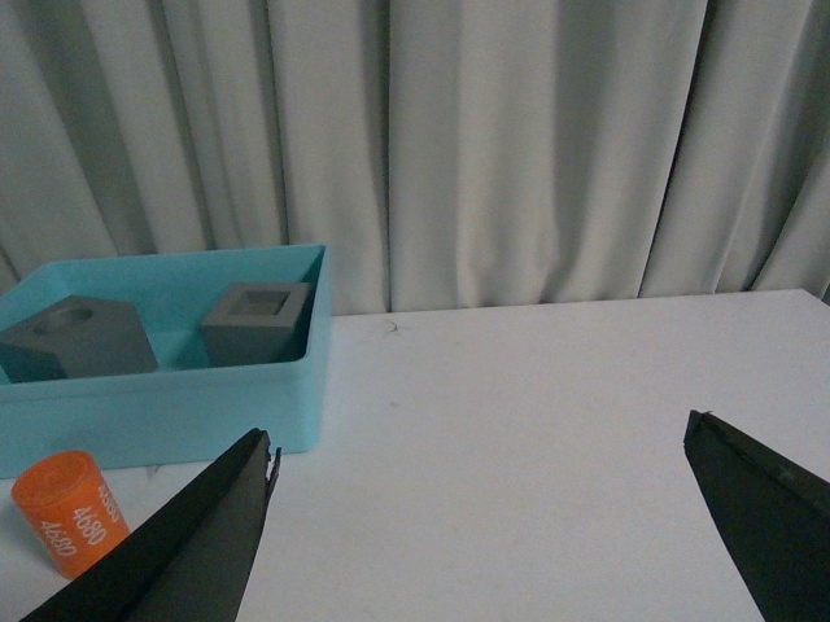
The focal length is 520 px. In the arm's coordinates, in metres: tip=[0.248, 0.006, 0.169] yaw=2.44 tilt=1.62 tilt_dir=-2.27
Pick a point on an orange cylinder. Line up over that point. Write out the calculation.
Orange cylinder: at (65, 498)
Spot straight below the gripper: below the picture
Offset right in the picture ≈ -0.234 m
Offset up in the picture ≈ 0.151 m
Picture right, in the arm's axes = (cos(yaw), sin(yaw)) = (cos(2.44), sin(2.44)) = (-0.764, 0.645)
Picture up, in the arm's axes = (-sin(yaw), cos(yaw)) = (-0.645, -0.764)
Move = offset right × picture right + offset up × picture up = -0.234 × (-0.764, 0.645) + 0.151 × (-0.645, -0.764) = (0.081, -0.266) m
Target = tip + move = (0.248, 0.006) + (0.081, -0.266) = (0.329, -0.260) m
Length of the move = √(0.081² + (-0.266)²) = 0.278 m
Lined up before the move (within 0.02 m)? 0.278 ≥ 0.02, so no
